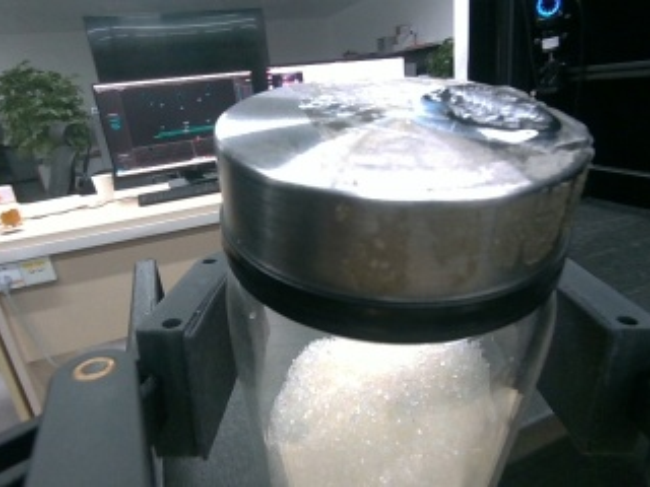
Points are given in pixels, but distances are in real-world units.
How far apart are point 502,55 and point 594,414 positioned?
1292 millimetres

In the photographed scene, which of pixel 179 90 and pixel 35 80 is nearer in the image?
pixel 179 90

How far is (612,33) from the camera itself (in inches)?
40.10

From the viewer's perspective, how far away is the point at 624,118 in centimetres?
102.7

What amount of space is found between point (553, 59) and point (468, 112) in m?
1.28

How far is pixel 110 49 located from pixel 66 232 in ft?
12.42

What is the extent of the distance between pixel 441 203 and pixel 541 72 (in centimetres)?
129.6

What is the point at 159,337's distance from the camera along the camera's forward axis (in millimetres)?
71

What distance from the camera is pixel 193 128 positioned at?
67.39 inches

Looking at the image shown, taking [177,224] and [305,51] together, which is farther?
[305,51]

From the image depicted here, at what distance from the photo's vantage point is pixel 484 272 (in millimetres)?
57

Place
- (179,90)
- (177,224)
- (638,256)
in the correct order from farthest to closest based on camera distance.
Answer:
1. (179,90)
2. (177,224)
3. (638,256)

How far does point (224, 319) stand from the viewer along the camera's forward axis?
8.6 centimetres

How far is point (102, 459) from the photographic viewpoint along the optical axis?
0.05 metres

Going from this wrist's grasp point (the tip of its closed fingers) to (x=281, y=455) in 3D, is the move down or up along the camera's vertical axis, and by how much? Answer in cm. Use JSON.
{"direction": "down", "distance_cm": 3.0}

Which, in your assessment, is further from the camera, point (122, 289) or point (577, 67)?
point (122, 289)

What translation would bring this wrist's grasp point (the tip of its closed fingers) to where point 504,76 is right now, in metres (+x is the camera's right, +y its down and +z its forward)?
(0.476, -0.465, 1.067)

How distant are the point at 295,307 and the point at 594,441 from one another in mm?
58

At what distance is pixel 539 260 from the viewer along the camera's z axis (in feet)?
0.20

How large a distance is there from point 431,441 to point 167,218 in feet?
4.55

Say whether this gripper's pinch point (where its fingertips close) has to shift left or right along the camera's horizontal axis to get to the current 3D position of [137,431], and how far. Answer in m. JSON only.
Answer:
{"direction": "left", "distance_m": 0.037}

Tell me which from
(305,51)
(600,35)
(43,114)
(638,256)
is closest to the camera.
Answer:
(638,256)

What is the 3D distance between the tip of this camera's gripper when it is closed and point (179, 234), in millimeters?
1353

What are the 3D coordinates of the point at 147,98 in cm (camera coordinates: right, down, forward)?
(-65.1, -53.4, 164.5)

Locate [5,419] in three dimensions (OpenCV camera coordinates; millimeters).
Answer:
(-1271, 699, 1796)

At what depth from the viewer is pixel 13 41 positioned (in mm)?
4363

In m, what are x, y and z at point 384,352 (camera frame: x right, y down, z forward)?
(0.008, 0.015, 0.062)
